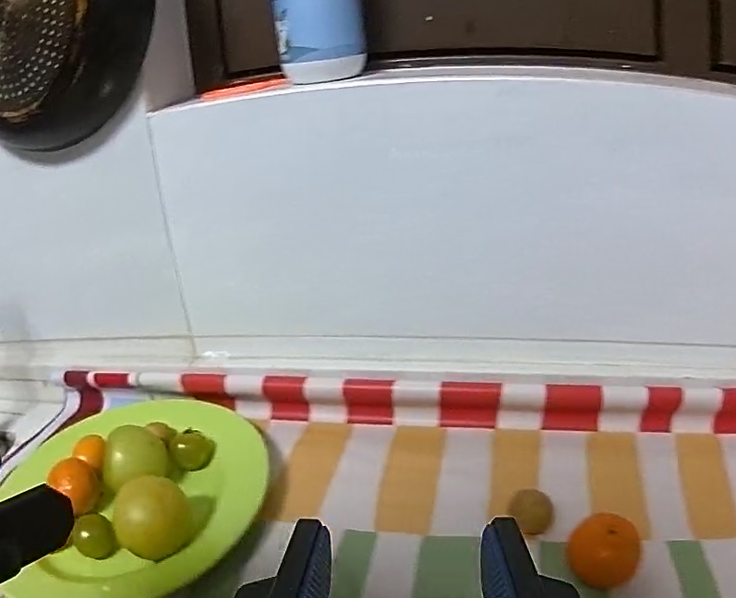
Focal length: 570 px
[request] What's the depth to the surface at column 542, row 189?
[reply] 35.7 centimetres
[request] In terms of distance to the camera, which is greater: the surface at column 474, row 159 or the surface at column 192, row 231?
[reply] the surface at column 192, row 231
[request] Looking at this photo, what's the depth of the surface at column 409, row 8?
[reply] 39.0 centimetres
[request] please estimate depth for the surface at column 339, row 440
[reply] 41.0 centimetres
